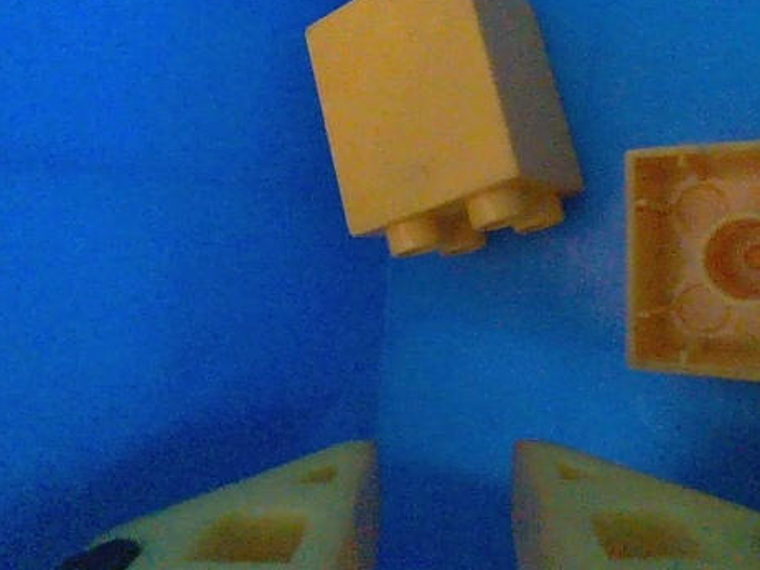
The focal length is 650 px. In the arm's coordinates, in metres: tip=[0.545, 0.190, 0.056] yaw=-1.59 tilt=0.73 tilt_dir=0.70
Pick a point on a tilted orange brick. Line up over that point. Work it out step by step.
Tilted orange brick: pixel (440, 104)
Going straight down, the gripper lands at: (533, 426)
Gap right in the picture ≈ 0.000 m
Gap up in the picture ≈ 0.054 m
Picture right, in the arm's axes = (cos(yaw), sin(yaw)) = (cos(-1.59), sin(-1.59)) = (-0.019, -1.000)
Picture up, in the arm's axes = (-sin(yaw), cos(yaw)) = (1.000, -0.019)
Move = gap right × picture right + gap up × picture up = 0.000 × (-0.019, -1.000) + 0.054 × (1.000, -0.019) = (0.054, -0.001) m
Target = tip + move = (0.545, 0.190) + (0.054, -0.001) = (0.599, 0.189) m
Distance to move = √(0.054² + (-0.001)²) = 0.054 m
Already lined up (within 0.02 m)? 0.054 ≥ 0.02, so no
